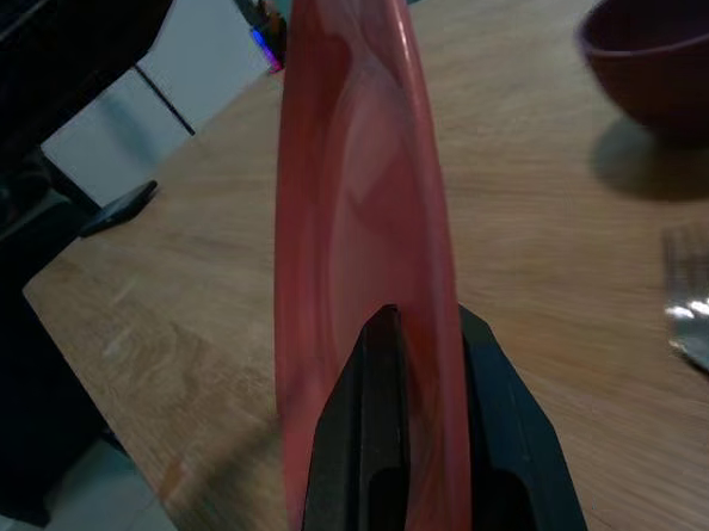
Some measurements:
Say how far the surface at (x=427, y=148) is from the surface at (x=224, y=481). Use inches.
roughly 8.9 in

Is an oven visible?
no

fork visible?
yes

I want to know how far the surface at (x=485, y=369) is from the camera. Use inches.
roughly 3.1 in

